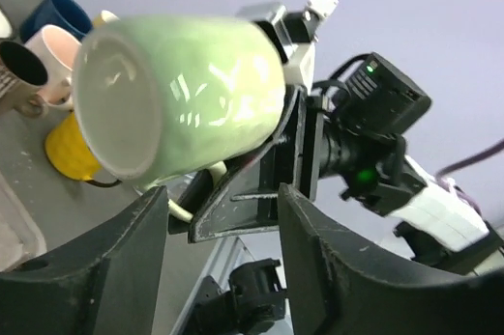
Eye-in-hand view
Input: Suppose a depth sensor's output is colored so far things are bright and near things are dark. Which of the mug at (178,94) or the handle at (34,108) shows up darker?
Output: The mug
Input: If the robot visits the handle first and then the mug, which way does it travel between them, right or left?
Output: Right
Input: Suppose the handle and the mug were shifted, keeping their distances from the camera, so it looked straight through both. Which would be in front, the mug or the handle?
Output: The mug
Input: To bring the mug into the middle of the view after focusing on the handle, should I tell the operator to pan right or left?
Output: Right
